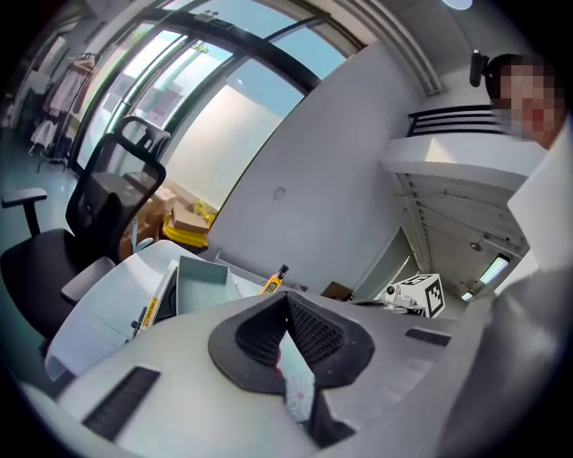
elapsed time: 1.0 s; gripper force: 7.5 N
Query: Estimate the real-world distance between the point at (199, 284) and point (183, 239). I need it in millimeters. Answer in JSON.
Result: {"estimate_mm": 789}
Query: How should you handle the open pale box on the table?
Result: Grip one of its side walls gently and keep it level so that anything inside doesn't spill.
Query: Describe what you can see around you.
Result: I see a bright indoor space through a wide fisheye view, with a dark gripper over a white table. On the table are an open pale green-grey box and a few small items, and a black office chair stands beside it. Behind are large windows, clothes hanging on a rack, and a person partly visible at the upper right.
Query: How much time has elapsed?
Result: The elapsed time is 1.0 s.
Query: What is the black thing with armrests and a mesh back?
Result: It is an office chair.
